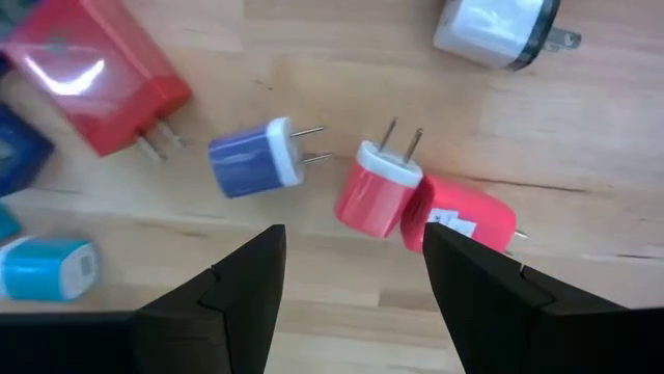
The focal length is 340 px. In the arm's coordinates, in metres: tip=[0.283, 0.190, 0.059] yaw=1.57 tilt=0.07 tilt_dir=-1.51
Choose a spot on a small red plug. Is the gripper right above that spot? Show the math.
Small red plug: pixel (378, 191)
Spot straight below the gripper: (361, 192)
Error right in the picture ≈ 0.007 m
Error up in the picture ≈ 0.001 m
Picture right, in the arm's axes = (cos(yaw), sin(yaw)) = (cos(1.57), sin(1.57)) = (0.001, 1.000)
Picture up, in the arm's axes = (-sin(yaw), cos(yaw)) = (-1.000, 0.001)
Move = error right · picture right + error up · picture up = 0.007 · (0.001, 1.000) + 0.001 · (-1.000, 0.001) = (-0.001, 0.007) m
Target = tip + move = (0.283, 0.190) + (-0.001, 0.007) = (0.282, 0.197) m
Length of the move = √((-0.001)² + 0.007²) = 0.007 m
Lined up (within 0.02 m)? 0.007 < 0.02, so yes
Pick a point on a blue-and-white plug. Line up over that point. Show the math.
Blue-and-white plug: pixel (252, 157)
Spot straight below the gripper: (361, 192)
Error right in the picture ≈ -0.046 m
Error up in the picture ≈ 0.016 m
Picture right, in the arm's axes = (cos(yaw), sin(yaw)) = (cos(1.57), sin(1.57)) = (0.001, 1.000)
Picture up, in the arm's axes = (-sin(yaw), cos(yaw)) = (-1.000, 0.001)
Move = error right · picture right + error up · picture up = -0.046 · (0.001, 1.000) + 0.016 · (-1.000, 0.001) = (-0.016, -0.046) m
Target = tip + move = (0.283, 0.190) + (-0.016, -0.046) = (0.267, 0.144) m
Length of the move = √((-0.016)² + (-0.046)²) = 0.049 m
Lined up before moving (within 0.02 m)? 0.049 ≥ 0.02, so no
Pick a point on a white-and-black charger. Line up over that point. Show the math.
White-and-black charger: pixel (488, 27)
Spot straight below the gripper: (361, 192)
Error right in the picture ≈ 0.044 m
Error up in the picture ≈ 0.066 m
Picture right, in the arm's axes = (cos(yaw), sin(yaw)) = (cos(1.57), sin(1.57)) = (0.001, 1.000)
Picture up, in the arm's axes = (-sin(yaw), cos(yaw)) = (-1.000, 0.001)
Move = error right · picture right + error up · picture up = 0.044 · (0.001, 1.000) + 0.066 · (-1.000, 0.001) = (-0.066, 0.044) m
Target = tip + move = (0.283, 0.190) + (-0.066, 0.044) = (0.217, 0.234) m
Length of the move = √((-0.066)² + 0.044²) = 0.079 m
Lined up before moving (within 0.02 m)? 0.079 ≥ 0.02, so no
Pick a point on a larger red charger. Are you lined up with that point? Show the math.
Larger red charger: pixel (87, 79)
Spot straight below the gripper: (361, 192)
Error right in the picture ≈ -0.112 m
Error up in the picture ≈ 0.047 m
Picture right, in the arm's axes = (cos(yaw), sin(yaw)) = (cos(1.57), sin(1.57)) = (0.001, 1.000)
Picture up, in the arm's axes = (-sin(yaw), cos(yaw)) = (-1.000, 0.001)
Move = error right · picture right + error up · picture up = -0.112 · (0.001, 1.000) + 0.047 · (-1.000, 0.001) = (-0.047, -0.112) m
Target = tip + move = (0.283, 0.190) + (-0.047, -0.112) = (0.236, 0.078) m
Length of the move = √((-0.047)² + (-0.112)²) = 0.121 m
Lined up (within 0.02 m)? 0.121 ≥ 0.02, so no
